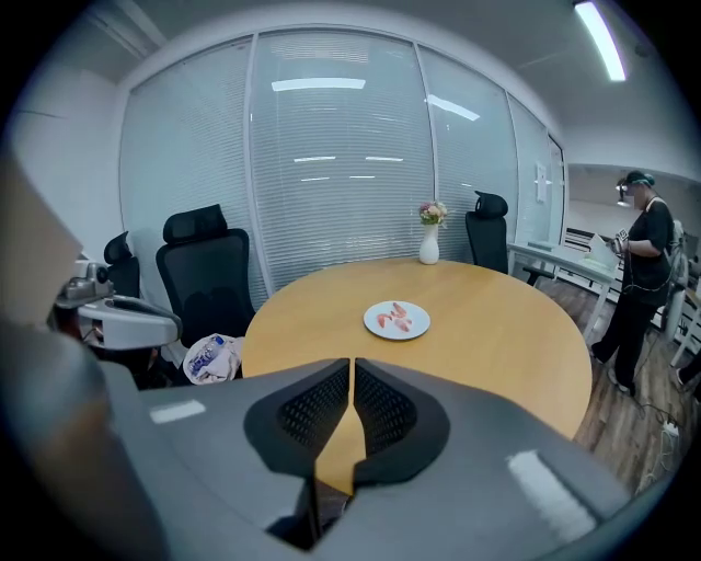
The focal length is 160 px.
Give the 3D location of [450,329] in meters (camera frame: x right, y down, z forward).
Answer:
(0.219, 0.115, 0.326)

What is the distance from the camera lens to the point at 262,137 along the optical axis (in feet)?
2.21

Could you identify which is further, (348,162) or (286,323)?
(348,162)

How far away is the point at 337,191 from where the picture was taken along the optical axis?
0.85 meters

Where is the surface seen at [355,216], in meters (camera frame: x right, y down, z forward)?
(0.021, -0.350, 0.911)

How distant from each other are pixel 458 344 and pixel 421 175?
100.8cm

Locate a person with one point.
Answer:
(643,274)

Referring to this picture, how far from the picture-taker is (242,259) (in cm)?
74.9

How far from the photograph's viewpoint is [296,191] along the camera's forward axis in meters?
0.81

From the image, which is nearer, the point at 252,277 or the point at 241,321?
the point at 241,321

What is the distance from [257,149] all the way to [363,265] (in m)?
0.87

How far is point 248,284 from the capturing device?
77.2 centimetres

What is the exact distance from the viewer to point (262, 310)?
1.530 feet

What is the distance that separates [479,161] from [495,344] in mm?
1385

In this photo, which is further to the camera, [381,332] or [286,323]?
[286,323]

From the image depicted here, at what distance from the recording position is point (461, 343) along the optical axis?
0.922 feet

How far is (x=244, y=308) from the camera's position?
758 mm

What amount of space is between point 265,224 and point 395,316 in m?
0.84
